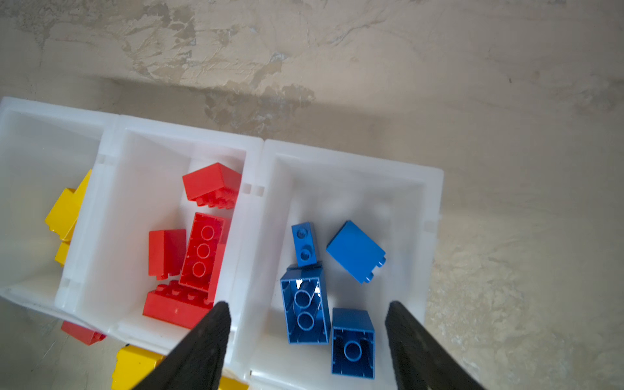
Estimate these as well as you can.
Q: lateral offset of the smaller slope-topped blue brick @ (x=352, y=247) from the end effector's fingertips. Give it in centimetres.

right: 3.5

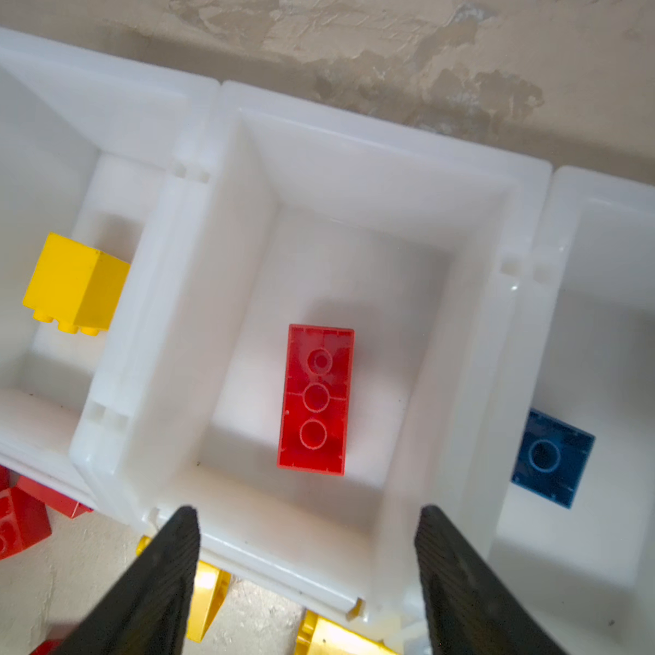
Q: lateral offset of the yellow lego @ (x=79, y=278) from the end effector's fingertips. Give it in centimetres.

left: 11.9

